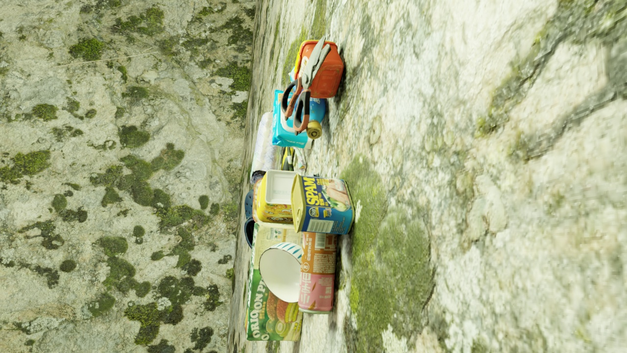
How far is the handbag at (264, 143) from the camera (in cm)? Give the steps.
Edge pixels: (270, 112), (261, 177)
Physical size: about 18.8 cm
Size in the image = sqrt((270 - 261)^2 + (177 - 112)^2) = 66 px
Focal length: about 450 px
Distance = focal length * physical size / size in the image = 450 * 18.8 / 66 = 128.2 cm
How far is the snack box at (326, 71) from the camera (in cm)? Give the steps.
Edge pixels: (317, 40), (317, 98)
Physical size: about 10.8 cm
Size in the image = 98 - 40 = 58 px
Distance = focal length * physical size / size in the image = 450 * 10.8 / 58 = 83.8 cm
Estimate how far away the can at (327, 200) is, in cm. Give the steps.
Edge pixels: (291, 205), (354, 206)
Physical size: about 9.9 cm
Size in the image = sqrt((354 - 291)^2 + (206 - 205)^2) = 63 px
Distance = focal length * physical size / size in the image = 450 * 9.9 / 63 = 70.7 cm
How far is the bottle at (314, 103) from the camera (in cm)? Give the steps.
Edge pixels: (292, 68), (318, 138)
Physical size: about 15.4 cm
Size in the image = sqrt((318 - 292)^2 + (138 - 68)^2) = 75 px
Distance = focal length * physical size / size in the image = 450 * 15.4 / 75 = 92.4 cm
